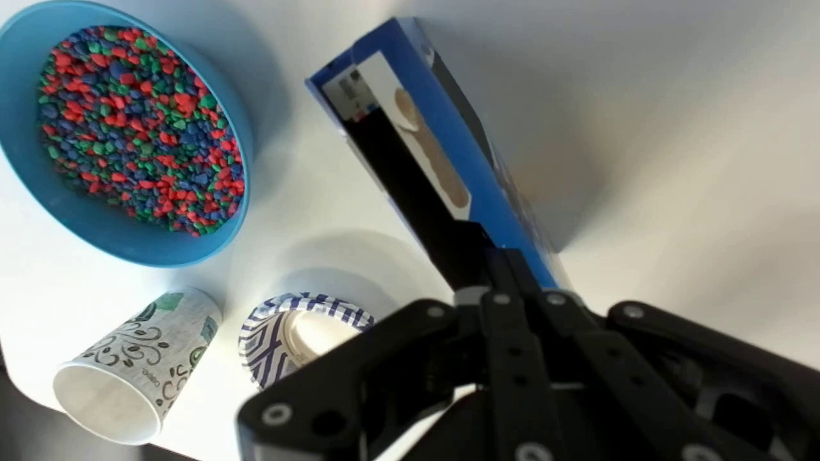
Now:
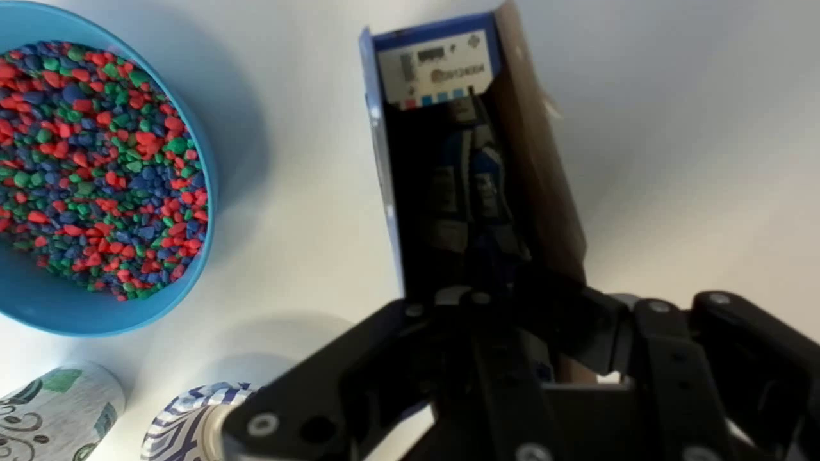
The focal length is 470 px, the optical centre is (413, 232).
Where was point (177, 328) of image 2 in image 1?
[247, 253]
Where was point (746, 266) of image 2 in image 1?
[757, 140]
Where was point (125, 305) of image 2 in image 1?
[200, 240]
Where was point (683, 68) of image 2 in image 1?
out of view
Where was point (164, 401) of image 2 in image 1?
[248, 310]
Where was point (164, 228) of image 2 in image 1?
[214, 173]
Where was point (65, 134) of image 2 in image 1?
[121, 106]
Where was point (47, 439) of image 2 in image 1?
[168, 345]
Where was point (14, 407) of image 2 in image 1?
[139, 324]
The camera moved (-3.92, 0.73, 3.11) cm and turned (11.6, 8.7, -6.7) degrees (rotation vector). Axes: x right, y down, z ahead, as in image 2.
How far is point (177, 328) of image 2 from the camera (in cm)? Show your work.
Same point in image 1: (247, 253)
Lens distortion: small
Corrected for the turn = (247, 253) rotated by (-11.6, -8.7, 6.7) degrees = (148, 329)
Shift in x = 148 - 177 = -29 px
Pixels from centre = 148 - 413 = -265 px
Depth = (focal length * move right - pixels from centre * move ahead) / shift = (470 * (-3.92) - (-265) * 3.11) / (-29) = (-1842.4 - (-824.15)) / (-29) = -1018.25 / (-29) = 35.1 cm
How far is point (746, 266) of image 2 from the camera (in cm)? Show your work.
Same point in image 1: (757, 140)
Lens distortion: small
Corrected for the turn = (757, 140) rotated by (-11.6, -8.7, 6.7) degrees = (657, 273)
Shift in x = 657 - 746 = -89 px
Pixels from centre = 657 - 413 = 244 px
Depth = (focal length * move right - pixels from centre * move ahead) / shift = (470 * (-3.92) - 244 * 3.11) / (-89) = (-1842.4 - 758.84) / (-89) = -2601.24 / (-89) = 29.2 cm
